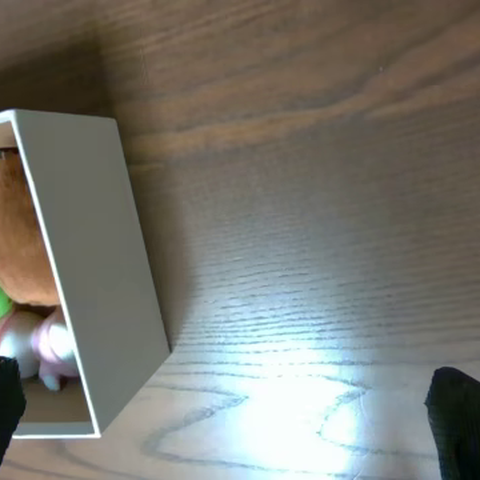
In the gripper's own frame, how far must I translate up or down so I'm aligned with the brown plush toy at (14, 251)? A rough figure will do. 4 cm down
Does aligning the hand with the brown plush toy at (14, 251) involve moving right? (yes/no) no
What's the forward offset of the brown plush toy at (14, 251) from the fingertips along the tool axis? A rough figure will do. 16 cm
